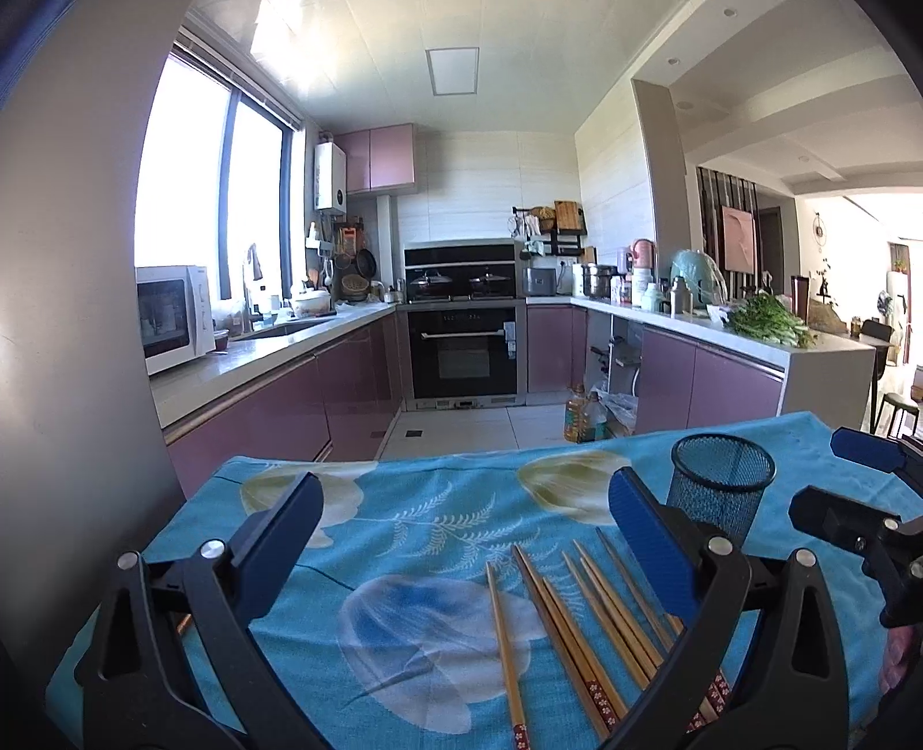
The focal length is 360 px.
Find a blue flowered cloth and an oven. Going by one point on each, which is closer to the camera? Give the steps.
Blue flowered cloth: pixel (376, 634), depth ≈ 18.7 cm
Oven: pixel (462, 352), depth ≈ 251.8 cm
Compare the depths: 18.7 < 251.8
Closer to the camera: blue flowered cloth
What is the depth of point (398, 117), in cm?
219.5
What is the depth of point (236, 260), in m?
1.574
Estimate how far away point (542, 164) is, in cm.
266.5
